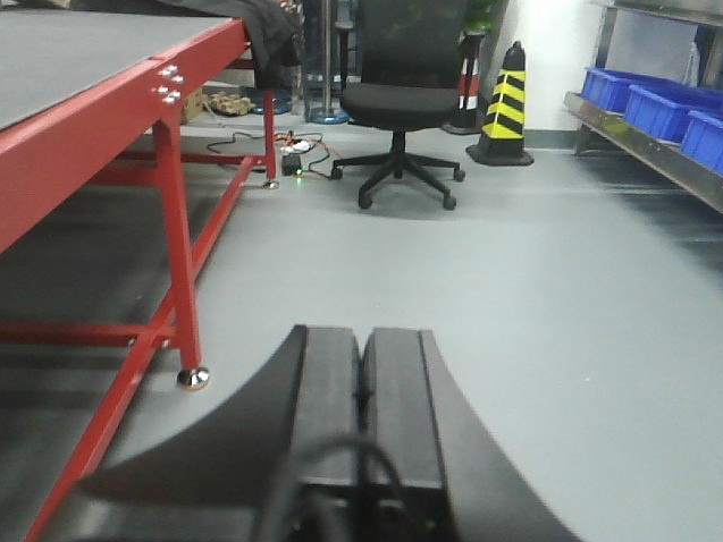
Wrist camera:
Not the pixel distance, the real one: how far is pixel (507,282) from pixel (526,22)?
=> I'd say 1.81 m.
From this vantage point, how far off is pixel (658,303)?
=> Depth: 1.86 m.
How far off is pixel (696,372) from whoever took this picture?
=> That's 1.56 m.
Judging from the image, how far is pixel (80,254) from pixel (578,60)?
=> roughly 2.65 m
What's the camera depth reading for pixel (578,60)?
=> Estimated at 3.03 m.
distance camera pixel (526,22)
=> 3.01 m, roughly.
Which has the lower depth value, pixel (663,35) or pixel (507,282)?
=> pixel (507,282)
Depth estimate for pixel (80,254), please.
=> Maybe 1.94 m.
